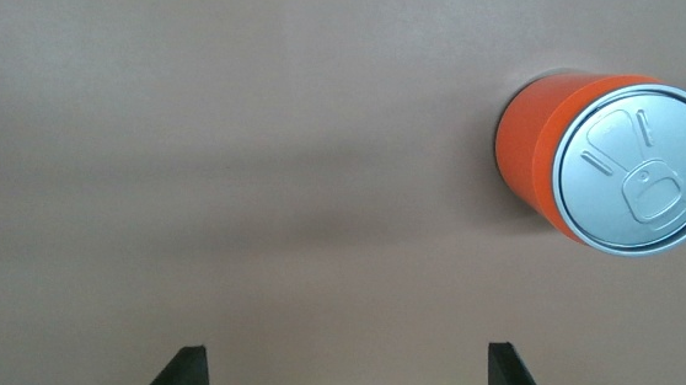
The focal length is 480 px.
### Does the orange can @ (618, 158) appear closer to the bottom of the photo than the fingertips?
No.

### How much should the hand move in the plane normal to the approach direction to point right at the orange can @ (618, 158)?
The sideways and vertical offset from the gripper's axis to the orange can @ (618, 158) is 23.2 centimeters to the right and 4.6 centimeters up.

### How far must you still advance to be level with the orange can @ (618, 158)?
The forward offset of the orange can @ (618, 158) from the gripper's fingertips along the gripper's axis is 27.5 centimeters.

